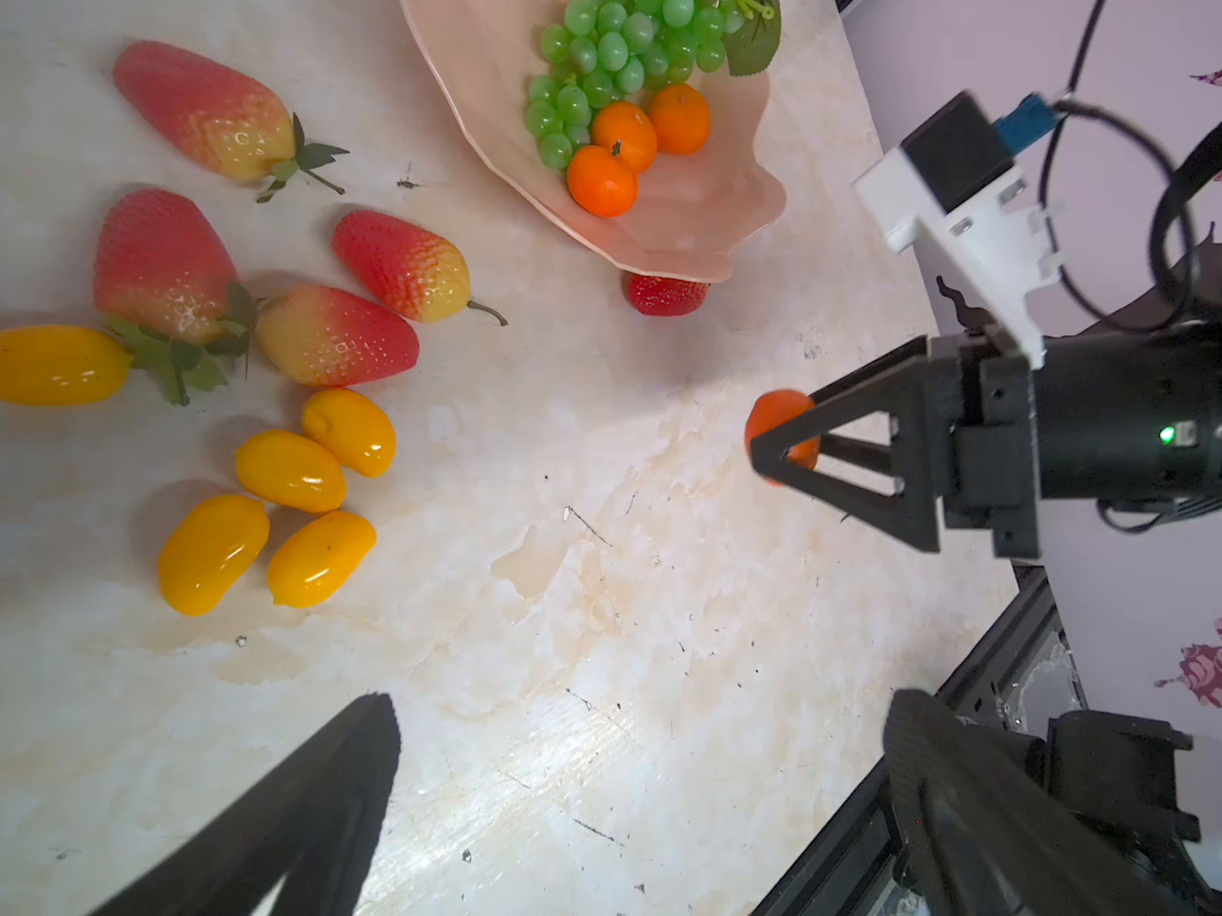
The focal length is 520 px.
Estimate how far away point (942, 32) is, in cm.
62.4
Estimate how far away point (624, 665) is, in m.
0.280
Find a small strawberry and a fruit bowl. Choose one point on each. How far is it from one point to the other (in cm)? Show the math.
Small strawberry: pixel (331, 339), depth ≈ 20.2 cm
Fruit bowl: pixel (709, 196), depth ≈ 35.2 cm
Offset in the image plane ≈ 20.5 cm
Depth offset = 35.2 − 20.2 = 15.0 cm
Distance = √(offset in the image plane² + depth offset²) = √(20.5² + 15.0²) = 25.4 cm
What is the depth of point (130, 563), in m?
0.178
